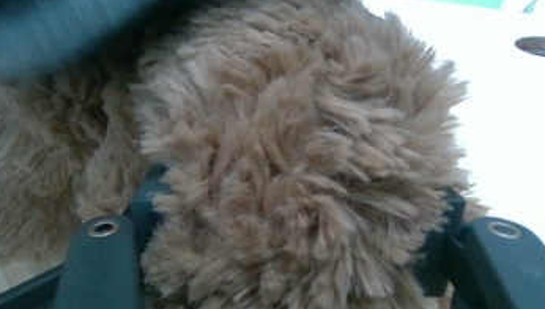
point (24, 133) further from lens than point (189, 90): yes
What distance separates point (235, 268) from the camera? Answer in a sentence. I'd say 67 millimetres.
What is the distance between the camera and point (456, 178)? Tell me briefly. 76 millimetres.
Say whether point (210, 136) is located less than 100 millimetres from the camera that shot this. yes
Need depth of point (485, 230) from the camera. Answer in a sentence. That's 71 millimetres.
